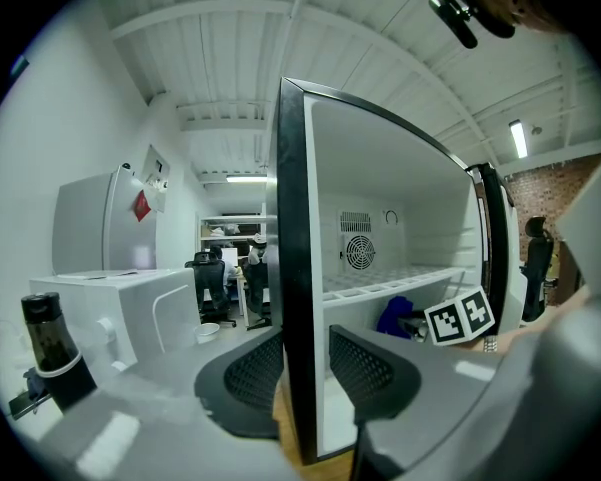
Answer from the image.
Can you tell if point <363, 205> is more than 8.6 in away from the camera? yes
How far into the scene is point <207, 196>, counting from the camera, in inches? 137.7 in or so.
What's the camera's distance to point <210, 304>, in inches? 71.2 in or so.
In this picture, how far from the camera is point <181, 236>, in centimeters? The depth is 220.5 cm.
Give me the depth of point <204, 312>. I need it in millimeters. Looks like 1756 mm.
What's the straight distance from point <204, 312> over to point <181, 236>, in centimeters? Around 134.5 cm, point to point.
